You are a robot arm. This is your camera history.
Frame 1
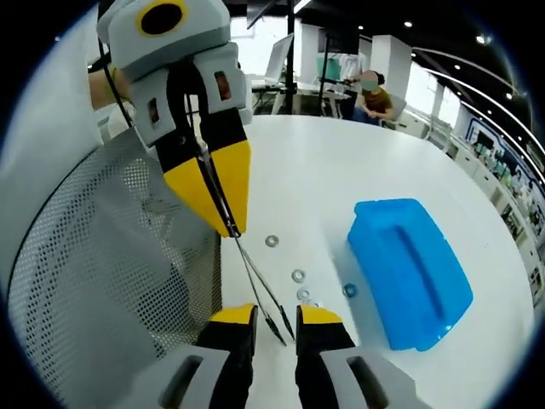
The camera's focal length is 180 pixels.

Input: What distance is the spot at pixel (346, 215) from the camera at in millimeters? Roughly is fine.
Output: 244mm
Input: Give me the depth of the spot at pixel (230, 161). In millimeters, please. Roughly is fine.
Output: 83mm
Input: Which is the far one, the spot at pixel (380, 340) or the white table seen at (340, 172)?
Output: the white table seen at (340, 172)
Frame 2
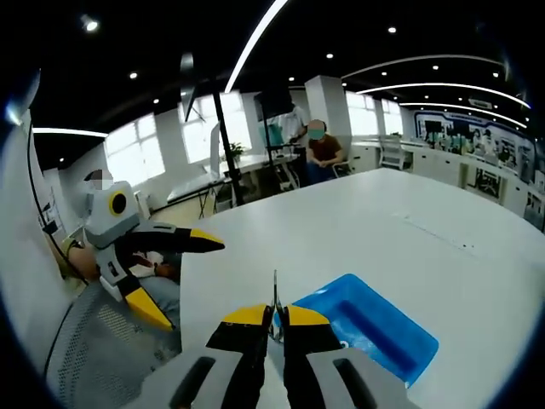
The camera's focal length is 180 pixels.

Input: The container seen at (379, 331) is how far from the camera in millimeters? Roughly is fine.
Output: 168mm
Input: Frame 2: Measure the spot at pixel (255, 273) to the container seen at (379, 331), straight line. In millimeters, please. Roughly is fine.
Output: 244mm
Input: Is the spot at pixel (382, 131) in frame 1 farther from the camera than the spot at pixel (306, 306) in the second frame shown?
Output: yes
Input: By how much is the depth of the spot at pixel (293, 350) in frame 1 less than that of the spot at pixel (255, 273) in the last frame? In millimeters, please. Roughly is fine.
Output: 212mm
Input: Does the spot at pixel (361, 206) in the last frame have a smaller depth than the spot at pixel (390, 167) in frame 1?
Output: no
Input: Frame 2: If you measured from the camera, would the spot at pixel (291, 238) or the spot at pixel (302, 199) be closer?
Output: the spot at pixel (291, 238)
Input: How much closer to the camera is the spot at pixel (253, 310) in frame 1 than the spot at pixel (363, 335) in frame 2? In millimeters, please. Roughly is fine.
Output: 83mm
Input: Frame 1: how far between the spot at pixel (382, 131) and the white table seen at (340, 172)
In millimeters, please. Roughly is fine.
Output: 508mm
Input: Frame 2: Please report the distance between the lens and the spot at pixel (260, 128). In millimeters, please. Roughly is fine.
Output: 1901mm
